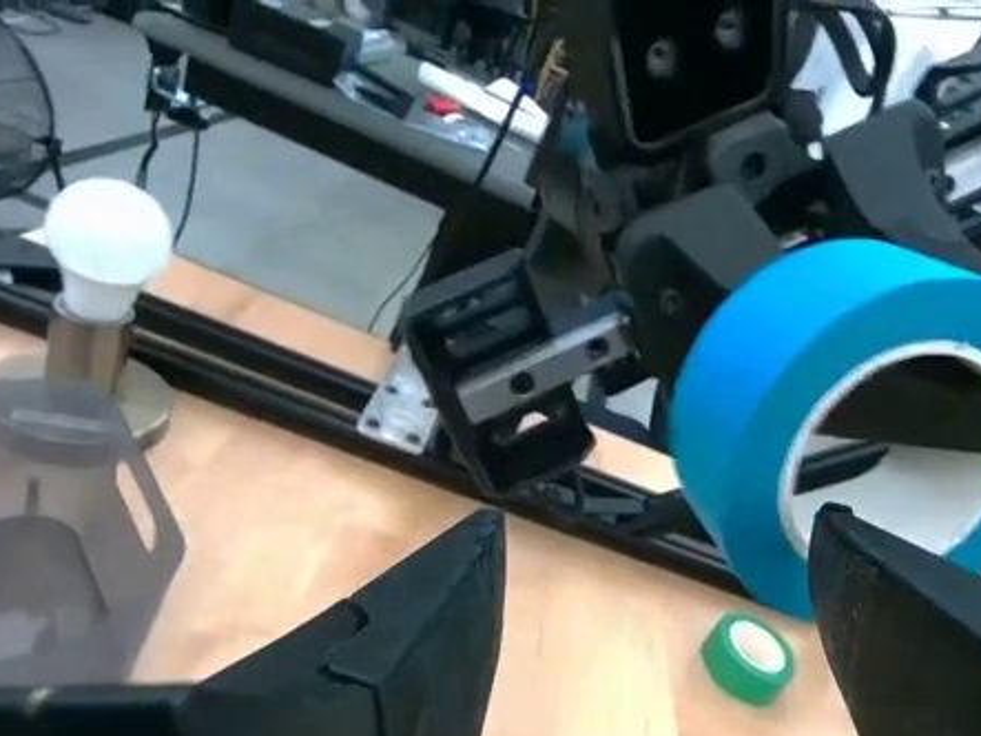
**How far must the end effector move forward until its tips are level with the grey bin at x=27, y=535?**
Approximately 8.3 in

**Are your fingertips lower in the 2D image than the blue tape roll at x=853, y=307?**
Yes

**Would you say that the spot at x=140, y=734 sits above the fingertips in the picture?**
No

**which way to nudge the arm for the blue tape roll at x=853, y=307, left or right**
Right

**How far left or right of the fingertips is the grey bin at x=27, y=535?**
Left 11.3 in

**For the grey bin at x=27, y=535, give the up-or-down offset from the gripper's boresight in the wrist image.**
Down 4.9 in

